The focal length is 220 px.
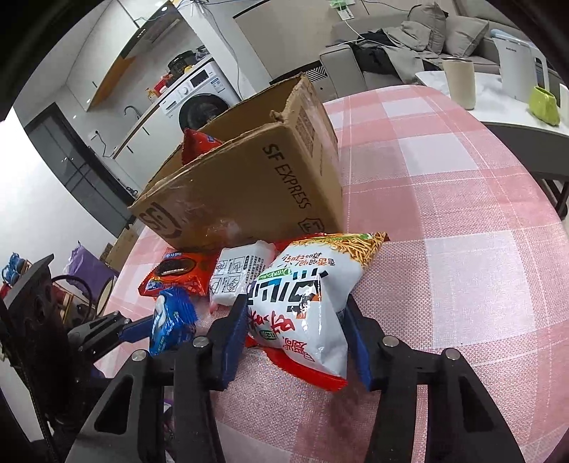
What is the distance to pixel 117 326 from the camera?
13.8 centimetres

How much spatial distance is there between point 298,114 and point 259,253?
0.12 m

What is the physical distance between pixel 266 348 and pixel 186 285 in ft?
0.41

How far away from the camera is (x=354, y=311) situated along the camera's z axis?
0.10 metres

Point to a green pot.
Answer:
(544, 105)

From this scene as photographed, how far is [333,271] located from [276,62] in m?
2.98

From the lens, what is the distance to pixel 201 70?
52.33 inches

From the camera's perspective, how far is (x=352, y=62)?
3.481 ft

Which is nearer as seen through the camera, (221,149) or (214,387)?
(214,387)

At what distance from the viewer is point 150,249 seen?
0.38 m

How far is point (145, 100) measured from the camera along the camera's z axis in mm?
2156

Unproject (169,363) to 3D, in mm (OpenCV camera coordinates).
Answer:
(-50, 46, 67)

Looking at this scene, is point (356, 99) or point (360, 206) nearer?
point (360, 206)

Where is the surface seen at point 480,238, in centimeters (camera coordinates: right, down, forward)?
(14.6, -0.7, 12.6)

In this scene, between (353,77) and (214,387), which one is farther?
(353,77)

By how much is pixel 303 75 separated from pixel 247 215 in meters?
0.18

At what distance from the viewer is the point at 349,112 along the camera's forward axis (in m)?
0.36

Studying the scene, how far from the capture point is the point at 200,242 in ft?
0.76
